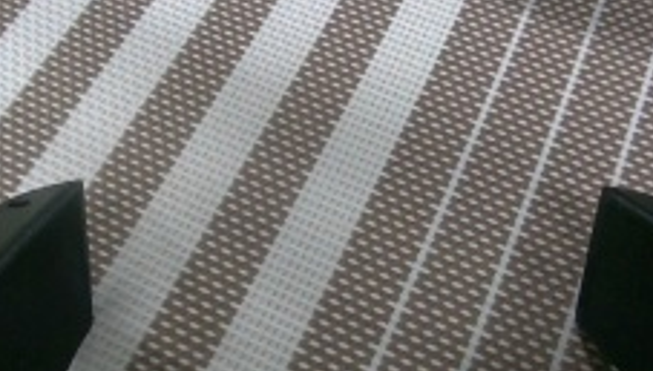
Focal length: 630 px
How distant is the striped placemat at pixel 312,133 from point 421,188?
2.2 centimeters
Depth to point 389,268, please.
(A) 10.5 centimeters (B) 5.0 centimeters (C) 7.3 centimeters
A
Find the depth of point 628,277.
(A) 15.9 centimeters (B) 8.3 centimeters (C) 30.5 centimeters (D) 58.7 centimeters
B
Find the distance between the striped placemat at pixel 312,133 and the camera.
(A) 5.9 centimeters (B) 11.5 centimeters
B
